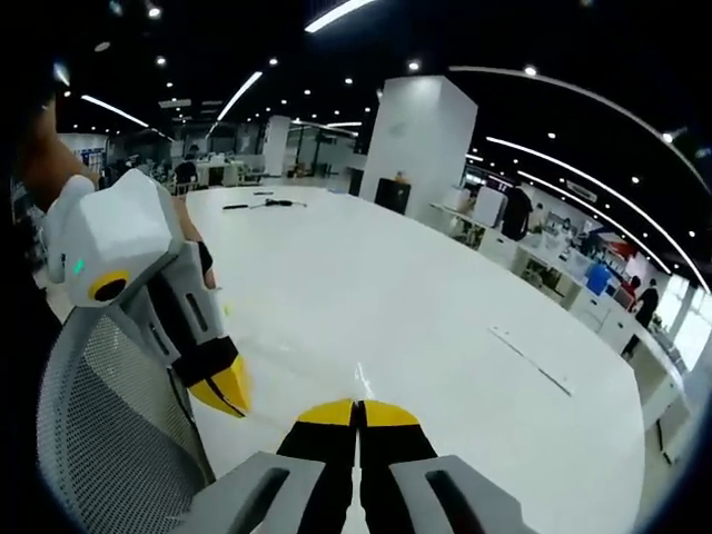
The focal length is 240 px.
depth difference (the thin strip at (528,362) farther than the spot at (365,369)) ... 7.6 cm.
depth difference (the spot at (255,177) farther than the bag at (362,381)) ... 383.5 cm.
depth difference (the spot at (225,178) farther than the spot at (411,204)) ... 114.4 cm.
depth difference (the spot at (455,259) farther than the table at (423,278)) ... 24.1 cm.
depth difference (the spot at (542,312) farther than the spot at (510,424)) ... 40.0 cm.
